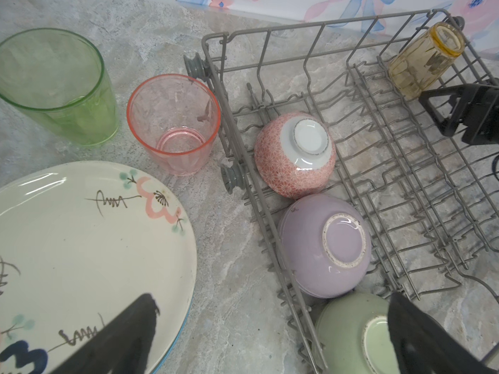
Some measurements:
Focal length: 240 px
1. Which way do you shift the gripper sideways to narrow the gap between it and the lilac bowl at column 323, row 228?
right
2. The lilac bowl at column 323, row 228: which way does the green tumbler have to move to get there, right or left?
right
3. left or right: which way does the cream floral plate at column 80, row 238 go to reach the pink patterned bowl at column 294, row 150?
right
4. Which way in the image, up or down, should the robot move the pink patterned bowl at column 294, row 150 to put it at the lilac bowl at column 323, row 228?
down
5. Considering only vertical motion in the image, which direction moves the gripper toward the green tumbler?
up
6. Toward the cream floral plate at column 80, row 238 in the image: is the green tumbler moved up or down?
down
